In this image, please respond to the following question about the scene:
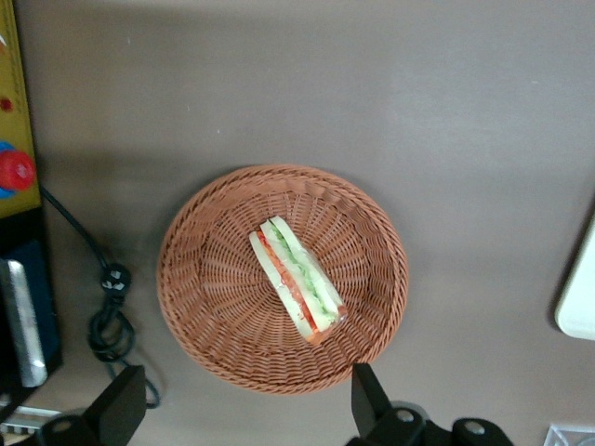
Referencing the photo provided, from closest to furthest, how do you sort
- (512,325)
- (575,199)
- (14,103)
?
(14,103), (575,199), (512,325)

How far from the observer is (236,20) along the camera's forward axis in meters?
0.39

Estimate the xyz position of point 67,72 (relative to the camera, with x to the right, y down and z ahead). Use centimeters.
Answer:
(-26.4, -17.6, 40.6)

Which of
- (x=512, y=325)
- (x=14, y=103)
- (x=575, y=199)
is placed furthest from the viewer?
(x=512, y=325)

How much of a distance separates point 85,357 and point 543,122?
0.67 m

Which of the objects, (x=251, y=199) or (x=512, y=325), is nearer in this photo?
(x=251, y=199)

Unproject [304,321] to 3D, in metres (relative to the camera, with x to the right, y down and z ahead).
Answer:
(0.004, 0.091, 0.352)

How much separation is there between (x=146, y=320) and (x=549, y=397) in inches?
23.34

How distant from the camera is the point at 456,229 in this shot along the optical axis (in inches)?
18.07

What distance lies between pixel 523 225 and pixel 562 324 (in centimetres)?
15.9

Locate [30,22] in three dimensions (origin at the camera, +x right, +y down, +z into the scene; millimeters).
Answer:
(-294, -223, 392)

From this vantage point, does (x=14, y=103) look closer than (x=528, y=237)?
Yes

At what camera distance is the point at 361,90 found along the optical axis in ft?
1.36

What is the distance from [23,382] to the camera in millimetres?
396

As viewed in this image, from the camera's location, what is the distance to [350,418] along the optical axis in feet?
1.76

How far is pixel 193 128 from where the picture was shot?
424mm

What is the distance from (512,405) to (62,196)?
688 mm

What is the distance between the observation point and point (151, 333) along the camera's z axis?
49.7 centimetres

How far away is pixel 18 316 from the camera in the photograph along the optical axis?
1.229 ft

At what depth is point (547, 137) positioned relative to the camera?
42.9 cm

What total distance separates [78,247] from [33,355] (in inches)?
5.26

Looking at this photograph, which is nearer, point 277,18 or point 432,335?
point 277,18

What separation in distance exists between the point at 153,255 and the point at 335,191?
24.9cm
